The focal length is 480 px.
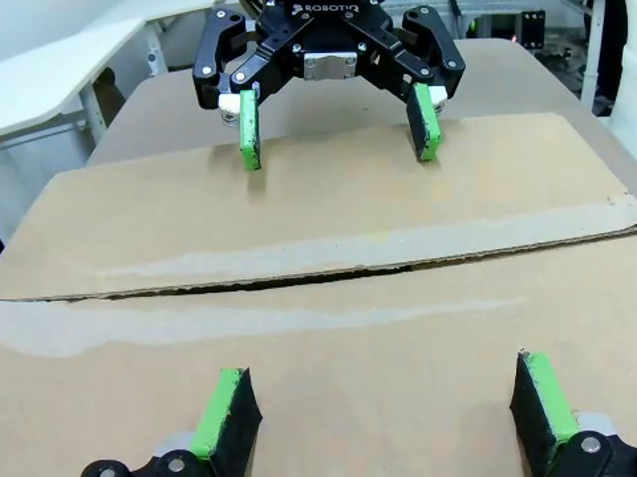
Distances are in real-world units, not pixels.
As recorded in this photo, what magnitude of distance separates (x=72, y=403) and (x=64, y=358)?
25mm

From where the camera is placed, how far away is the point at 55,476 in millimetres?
135

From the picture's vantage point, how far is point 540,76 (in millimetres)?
619

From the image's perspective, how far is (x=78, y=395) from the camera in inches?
6.44

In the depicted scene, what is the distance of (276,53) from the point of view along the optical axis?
0.278m

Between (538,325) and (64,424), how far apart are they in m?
0.184

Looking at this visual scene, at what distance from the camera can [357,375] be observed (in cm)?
16.4

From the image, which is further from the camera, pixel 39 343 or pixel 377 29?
pixel 377 29

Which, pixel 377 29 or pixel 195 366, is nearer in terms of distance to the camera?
pixel 195 366

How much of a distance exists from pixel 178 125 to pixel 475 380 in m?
0.493

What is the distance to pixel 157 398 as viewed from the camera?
0.162m

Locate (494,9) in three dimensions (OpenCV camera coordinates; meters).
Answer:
(0.660, -0.866, 1.596)

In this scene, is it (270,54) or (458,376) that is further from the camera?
(270,54)

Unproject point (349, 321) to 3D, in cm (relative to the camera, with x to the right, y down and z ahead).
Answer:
(1.2, 3.2, 18.6)

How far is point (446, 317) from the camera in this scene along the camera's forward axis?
0.182 metres

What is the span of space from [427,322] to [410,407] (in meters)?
0.039

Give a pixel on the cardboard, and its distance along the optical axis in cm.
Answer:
(321, 329), 18.4 cm

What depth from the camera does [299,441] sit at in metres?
0.145
